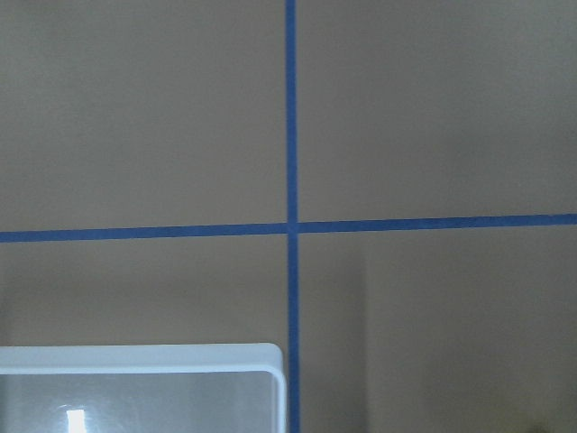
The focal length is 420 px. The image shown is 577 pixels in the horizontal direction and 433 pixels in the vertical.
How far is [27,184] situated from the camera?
395 millimetres

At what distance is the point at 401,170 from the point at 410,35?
0.128m

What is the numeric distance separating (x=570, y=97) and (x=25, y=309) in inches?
21.24

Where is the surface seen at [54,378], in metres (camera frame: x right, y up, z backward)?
(-0.216, -0.147, -0.384)

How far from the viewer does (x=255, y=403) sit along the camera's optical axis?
0.375 metres

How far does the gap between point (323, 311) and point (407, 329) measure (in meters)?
0.077

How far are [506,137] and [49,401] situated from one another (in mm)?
482

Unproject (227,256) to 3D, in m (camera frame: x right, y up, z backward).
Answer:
(-0.056, -0.035, -0.386)

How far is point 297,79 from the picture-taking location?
39.3 cm

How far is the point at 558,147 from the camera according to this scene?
15.00 inches

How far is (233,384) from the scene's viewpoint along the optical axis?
1.238 ft

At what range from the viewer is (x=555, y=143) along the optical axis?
0.381 metres

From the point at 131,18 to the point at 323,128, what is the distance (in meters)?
0.213

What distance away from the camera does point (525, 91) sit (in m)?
0.385

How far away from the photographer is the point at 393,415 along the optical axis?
14.67 inches

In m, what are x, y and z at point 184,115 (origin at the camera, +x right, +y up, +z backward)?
(-0.098, 0.098, -0.394)

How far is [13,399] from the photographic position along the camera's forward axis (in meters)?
0.382

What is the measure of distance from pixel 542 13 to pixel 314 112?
0.232m
